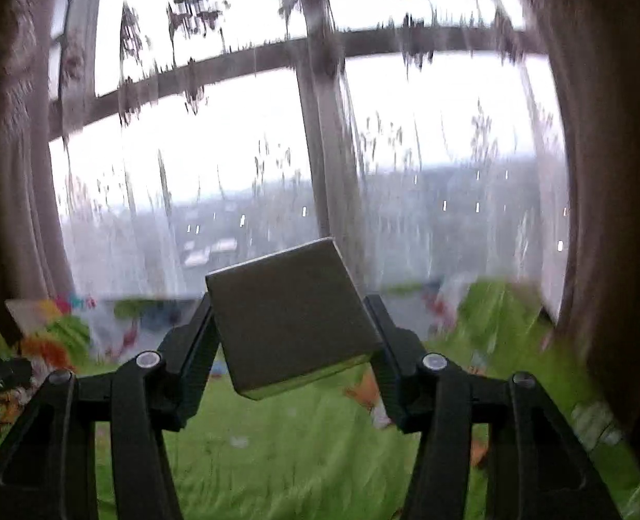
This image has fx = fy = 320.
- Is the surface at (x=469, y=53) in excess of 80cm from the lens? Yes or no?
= No.
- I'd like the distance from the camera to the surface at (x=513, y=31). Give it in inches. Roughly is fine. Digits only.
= 18
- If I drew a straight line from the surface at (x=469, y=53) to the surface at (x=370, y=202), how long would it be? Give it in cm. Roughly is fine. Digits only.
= 39
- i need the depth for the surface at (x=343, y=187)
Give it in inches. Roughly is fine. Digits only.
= 24
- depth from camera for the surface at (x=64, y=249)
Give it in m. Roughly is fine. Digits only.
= 0.57
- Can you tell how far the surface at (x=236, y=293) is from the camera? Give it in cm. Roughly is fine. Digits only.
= 9
